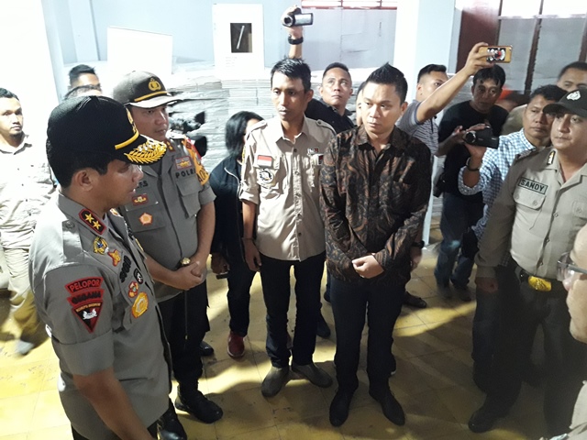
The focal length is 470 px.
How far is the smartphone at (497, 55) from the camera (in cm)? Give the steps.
Edges: (479, 52), (511, 52)
Actual size across the view ≈ 15.1 cm
Size in the image = 511 - 479 = 32 px
Depth = focal length × actual size / size in the image = 470 × 15.1 / 32 = 221.8 cm
